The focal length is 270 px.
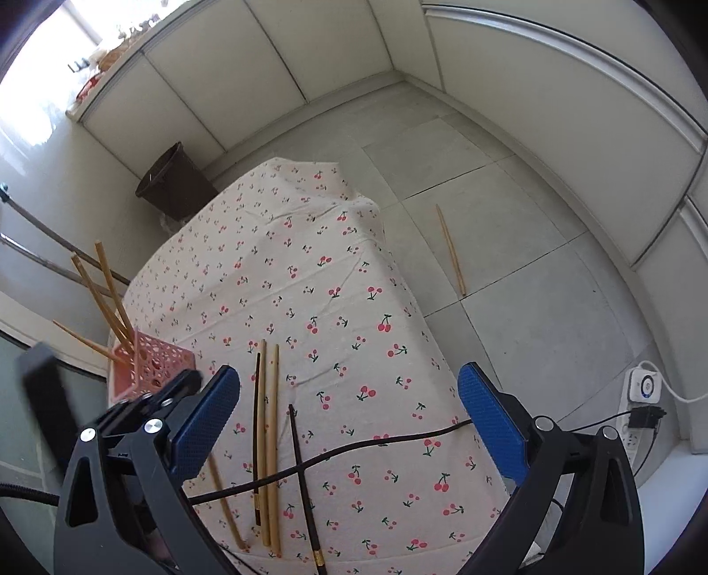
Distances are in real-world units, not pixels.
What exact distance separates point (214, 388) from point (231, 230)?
359 mm

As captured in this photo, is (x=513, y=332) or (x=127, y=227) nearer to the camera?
(x=513, y=332)

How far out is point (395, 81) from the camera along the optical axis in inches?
36.10

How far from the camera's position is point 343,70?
0.828m

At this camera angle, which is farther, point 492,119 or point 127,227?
point 127,227

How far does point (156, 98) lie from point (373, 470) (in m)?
1.248

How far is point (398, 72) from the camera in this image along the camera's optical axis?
878 millimetres

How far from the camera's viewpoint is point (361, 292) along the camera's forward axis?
0.273m

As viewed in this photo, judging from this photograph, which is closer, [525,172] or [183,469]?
[183,469]

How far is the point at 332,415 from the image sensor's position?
0.231m

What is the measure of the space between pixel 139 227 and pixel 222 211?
2.426 feet

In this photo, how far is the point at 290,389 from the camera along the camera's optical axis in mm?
256

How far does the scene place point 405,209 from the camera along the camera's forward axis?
2.058ft

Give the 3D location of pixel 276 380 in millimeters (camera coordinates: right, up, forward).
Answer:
(-75, -91, 265)

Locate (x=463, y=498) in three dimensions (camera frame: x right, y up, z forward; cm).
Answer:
(9.2, -16.7, 15.9)

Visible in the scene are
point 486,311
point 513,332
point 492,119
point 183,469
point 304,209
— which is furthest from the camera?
point 492,119

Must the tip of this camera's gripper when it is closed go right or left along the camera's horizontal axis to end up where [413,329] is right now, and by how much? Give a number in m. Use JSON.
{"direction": "right", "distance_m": 0.058}

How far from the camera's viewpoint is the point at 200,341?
33.0 centimetres

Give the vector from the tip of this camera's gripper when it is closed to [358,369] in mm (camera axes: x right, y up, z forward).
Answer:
(7, -34, 112)

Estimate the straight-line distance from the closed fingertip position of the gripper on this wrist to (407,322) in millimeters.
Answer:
130

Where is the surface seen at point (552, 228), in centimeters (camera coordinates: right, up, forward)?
(45.2, 14.3, 47.0)

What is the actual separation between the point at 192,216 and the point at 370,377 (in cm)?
93.6

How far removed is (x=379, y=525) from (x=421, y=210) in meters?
0.609

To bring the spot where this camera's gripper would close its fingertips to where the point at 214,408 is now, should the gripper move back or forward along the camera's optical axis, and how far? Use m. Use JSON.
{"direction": "back", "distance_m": 0.046}

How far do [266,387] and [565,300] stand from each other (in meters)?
0.533

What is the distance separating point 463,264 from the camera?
519 millimetres

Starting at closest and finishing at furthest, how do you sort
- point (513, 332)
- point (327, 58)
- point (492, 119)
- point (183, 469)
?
1. point (183, 469)
2. point (513, 332)
3. point (492, 119)
4. point (327, 58)
